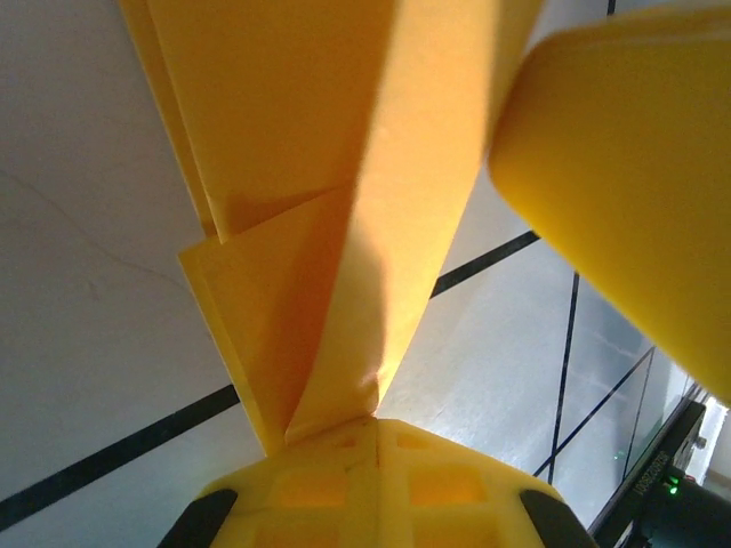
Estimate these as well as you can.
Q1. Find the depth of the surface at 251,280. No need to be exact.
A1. 6 centimetres

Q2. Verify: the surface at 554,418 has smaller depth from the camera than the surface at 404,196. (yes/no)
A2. no

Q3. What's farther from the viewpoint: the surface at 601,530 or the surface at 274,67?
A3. the surface at 601,530

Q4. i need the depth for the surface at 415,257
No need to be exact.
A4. 8 centimetres

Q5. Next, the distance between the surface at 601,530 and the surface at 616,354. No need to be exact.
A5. 14 centimetres

